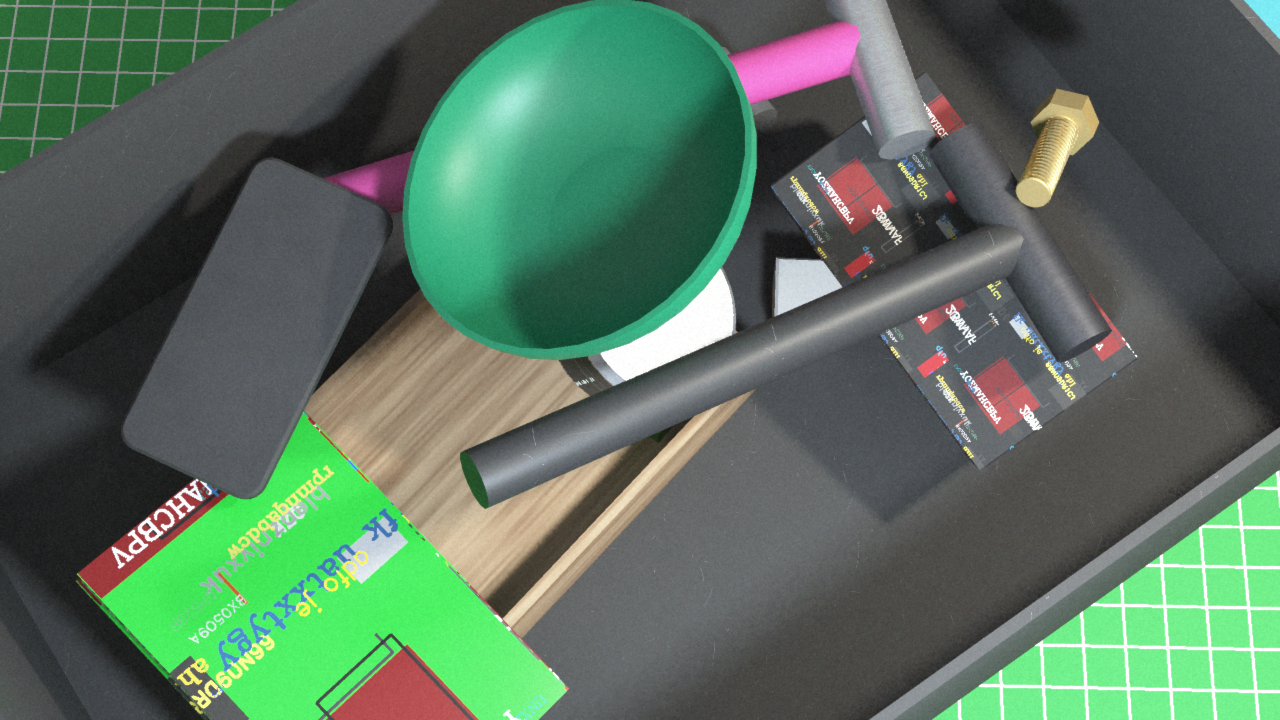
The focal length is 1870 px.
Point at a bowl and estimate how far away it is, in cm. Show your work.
Position in the image: (581, 180)
Opposite edges: (464, 335), (700, 27)
Size in pixels = sqrt((700 - 464)^2 + (335 - 27)^2) = 388 px
Physical size ≈ 16.3 cm
Depth = focal length * physical size / size in pixels = 1870 * 16.3 / 388 = 78.6 cm
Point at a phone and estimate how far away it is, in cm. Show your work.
Position in the image: (257, 328)
Opposite edges: (184, 473), (330, 182)
Size in pixels = sqrt((330 - 184)^2 + (473 - 182)^2) = 326 px
Physical size ≈ 14.5 cm
Depth = focal length * physical size / size in pixels = 1870 * 14.5 / 326 = 83.2 cm
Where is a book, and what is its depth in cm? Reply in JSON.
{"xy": [312, 605], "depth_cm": 83.0}
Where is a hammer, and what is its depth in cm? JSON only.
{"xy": [817, 330], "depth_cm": 77.7}
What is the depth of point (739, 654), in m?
0.891
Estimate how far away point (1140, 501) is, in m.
0.914
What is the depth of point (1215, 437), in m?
0.924
